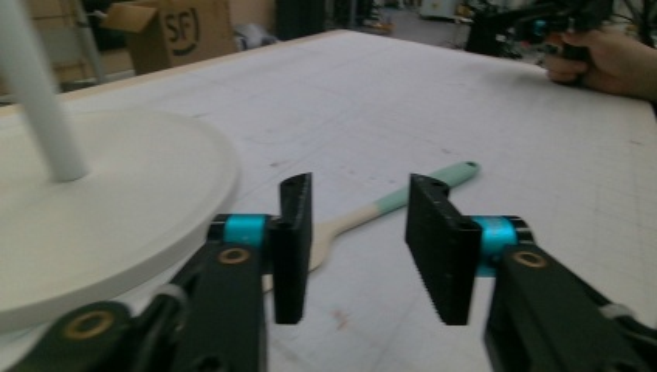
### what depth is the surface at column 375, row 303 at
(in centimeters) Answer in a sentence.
The camera is separated from the surface at column 375, row 303 by 16.0 cm.

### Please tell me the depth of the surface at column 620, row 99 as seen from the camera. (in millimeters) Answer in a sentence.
The surface at column 620, row 99 appears at a camera distance of 429 mm.

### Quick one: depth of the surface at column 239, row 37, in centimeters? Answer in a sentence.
In camera coordinates, the surface at column 239, row 37 has a depth of 237.1 cm.

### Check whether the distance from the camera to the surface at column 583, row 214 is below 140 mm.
Nope.

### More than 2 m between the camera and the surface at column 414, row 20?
Yep.

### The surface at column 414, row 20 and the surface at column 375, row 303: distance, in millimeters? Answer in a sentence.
distance from the surface at column 414, row 20 to the surface at column 375, row 303 is roughly 4814 mm

